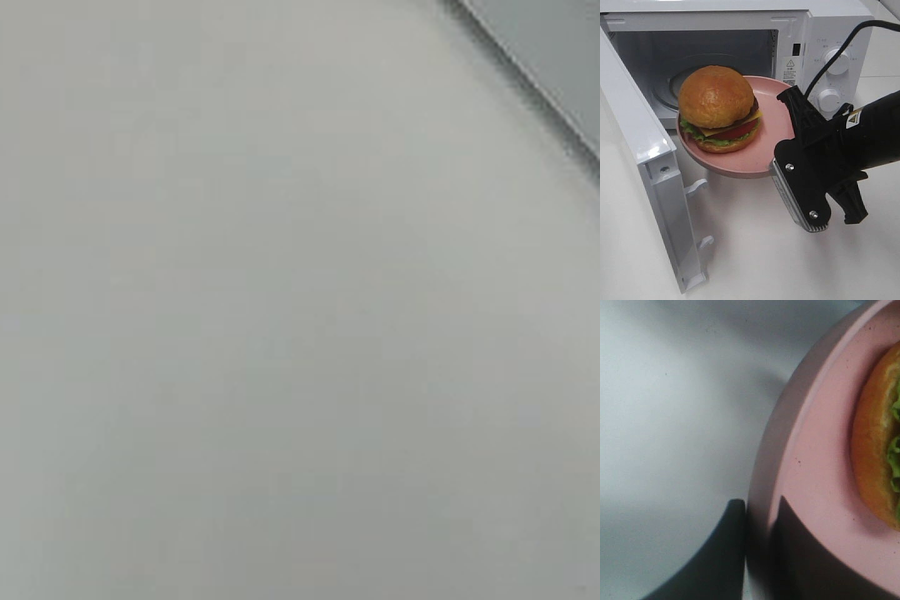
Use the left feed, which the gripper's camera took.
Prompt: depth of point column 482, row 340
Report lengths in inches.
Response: The depth is 17.0 in.

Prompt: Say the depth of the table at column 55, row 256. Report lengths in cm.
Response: It's roughly 43.8 cm from the lens.

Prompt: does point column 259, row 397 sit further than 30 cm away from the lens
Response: Yes

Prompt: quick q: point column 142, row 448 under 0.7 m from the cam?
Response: Yes

